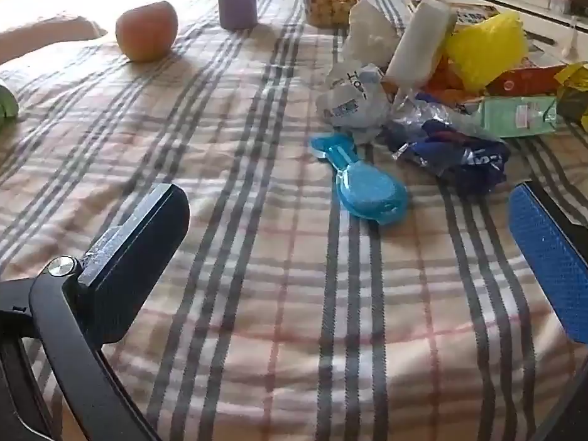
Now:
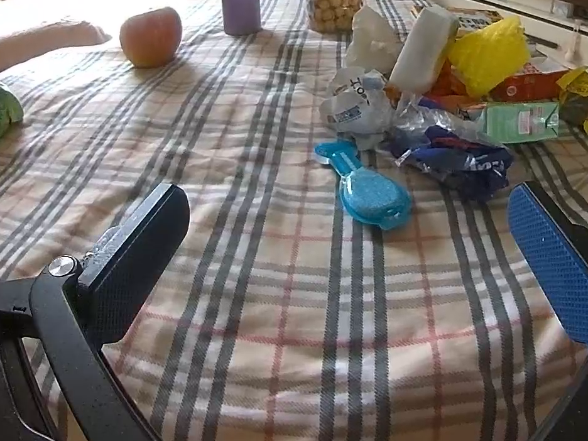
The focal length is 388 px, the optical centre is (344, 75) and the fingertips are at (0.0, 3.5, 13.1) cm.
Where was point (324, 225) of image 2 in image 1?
[321, 220]
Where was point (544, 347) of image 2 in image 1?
[543, 344]
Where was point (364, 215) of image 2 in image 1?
[361, 210]
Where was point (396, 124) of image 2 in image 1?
[393, 118]
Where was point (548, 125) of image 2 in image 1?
[545, 120]
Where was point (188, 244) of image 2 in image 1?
[185, 240]
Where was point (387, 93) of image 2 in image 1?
[384, 87]
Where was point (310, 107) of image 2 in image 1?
[307, 101]
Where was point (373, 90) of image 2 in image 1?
[370, 83]
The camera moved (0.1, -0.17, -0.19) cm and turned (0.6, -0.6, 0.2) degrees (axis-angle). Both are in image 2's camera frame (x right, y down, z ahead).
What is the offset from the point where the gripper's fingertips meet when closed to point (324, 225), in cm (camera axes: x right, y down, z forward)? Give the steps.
In image 1: (321, 220)
Lens distortion: small
Without the rotation = (321, 220) rotated by (-0.6, 0.6, -0.2) degrees = (326, 225)
Parallax in x = 326 - 324 = 2 px, too small to triangulate
Depth by eye ≈ 24.3 cm
Right of the camera ≈ -1.3 cm
Down from the camera ≈ 9.9 cm
Offset = (right, down, depth) - fingertips = (-1.3, 9.9, 24.3) - (0.0, 3.5, 13.1) = (-1.3, 6.4, 11.2) cm
Would closing now pinch that exact spot? no
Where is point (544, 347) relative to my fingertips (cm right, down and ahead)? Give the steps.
In image 1: (543, 344)
Lens distortion: too large to triangulate
Depth by eye ≈ 14.4 cm
Right of the camera ≈ 10.4 cm
Down from the camera ≈ 14.2 cm
Offset = (right, down, depth) - fingertips = (10.4, 14.2, 14.4) - (0.0, 3.5, 13.1) = (10.4, 10.7, 1.3) cm
Would closing now pinch that exact spot? no
